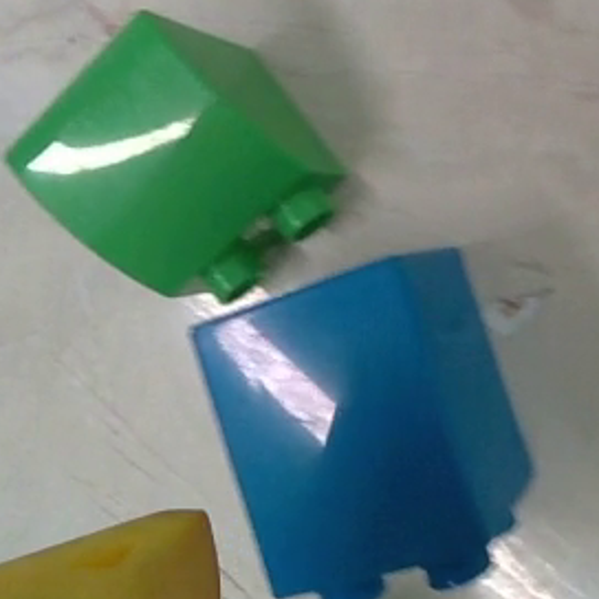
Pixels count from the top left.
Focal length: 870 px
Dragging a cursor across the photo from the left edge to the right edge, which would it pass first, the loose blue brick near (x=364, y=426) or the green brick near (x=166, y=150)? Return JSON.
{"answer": "the green brick"}
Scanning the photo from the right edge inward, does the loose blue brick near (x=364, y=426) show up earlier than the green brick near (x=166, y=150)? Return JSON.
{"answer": "yes"}
